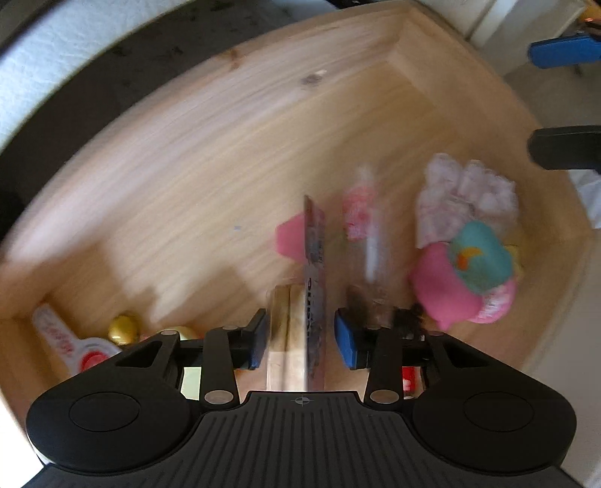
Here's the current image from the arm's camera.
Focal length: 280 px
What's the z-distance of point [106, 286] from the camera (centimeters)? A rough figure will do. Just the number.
16
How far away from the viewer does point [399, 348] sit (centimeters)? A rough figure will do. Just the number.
8
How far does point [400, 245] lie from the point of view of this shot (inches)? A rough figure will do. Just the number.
8
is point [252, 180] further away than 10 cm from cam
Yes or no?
Yes
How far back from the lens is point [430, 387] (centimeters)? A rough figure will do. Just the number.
6
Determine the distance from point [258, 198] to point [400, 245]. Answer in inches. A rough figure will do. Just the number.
4
